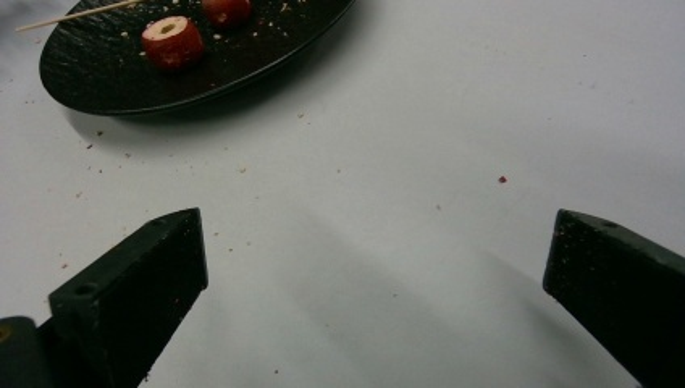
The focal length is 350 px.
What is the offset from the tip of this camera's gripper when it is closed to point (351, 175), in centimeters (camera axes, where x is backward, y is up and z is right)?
(-3.4, 1.4, -0.5)

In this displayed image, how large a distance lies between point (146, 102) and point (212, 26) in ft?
0.264

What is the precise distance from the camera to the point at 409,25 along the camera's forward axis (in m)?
0.198

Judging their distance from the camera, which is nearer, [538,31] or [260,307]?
[260,307]

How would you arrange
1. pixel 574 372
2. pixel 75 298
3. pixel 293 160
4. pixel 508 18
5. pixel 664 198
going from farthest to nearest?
pixel 508 18 > pixel 293 160 > pixel 664 198 > pixel 574 372 > pixel 75 298

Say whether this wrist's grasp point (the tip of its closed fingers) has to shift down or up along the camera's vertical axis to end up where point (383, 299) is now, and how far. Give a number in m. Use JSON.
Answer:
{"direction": "down", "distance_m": 0.028}

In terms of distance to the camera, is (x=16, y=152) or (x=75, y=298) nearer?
(x=75, y=298)

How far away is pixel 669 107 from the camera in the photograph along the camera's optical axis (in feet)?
0.442

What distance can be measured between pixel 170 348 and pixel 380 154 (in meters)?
0.107

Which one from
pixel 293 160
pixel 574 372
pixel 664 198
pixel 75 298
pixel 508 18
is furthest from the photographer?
pixel 508 18

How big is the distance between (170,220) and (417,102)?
12.2 cm

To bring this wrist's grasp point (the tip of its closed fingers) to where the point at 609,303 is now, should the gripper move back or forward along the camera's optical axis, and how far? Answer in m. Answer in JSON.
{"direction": "back", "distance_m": 0.043}

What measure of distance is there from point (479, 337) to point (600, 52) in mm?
142

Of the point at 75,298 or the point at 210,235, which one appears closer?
the point at 75,298

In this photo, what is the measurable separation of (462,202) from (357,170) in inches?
1.73

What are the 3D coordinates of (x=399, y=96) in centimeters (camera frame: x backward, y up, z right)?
(-16.7, 4.6, 2.8)

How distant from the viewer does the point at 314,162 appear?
0.154 meters

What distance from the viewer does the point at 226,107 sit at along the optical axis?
18.8 centimetres

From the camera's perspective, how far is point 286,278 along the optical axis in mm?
126

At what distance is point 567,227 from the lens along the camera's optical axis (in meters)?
0.078

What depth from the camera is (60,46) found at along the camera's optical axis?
0.221m

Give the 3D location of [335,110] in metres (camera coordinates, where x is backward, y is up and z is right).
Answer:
(-0.170, 0.040, -0.003)

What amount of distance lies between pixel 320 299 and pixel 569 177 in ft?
0.326

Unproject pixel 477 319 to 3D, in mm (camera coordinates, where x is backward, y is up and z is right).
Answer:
(-106, -38, 41)

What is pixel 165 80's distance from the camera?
190 millimetres

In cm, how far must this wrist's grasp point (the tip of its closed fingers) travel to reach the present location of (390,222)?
2.1

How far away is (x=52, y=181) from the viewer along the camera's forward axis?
181 millimetres
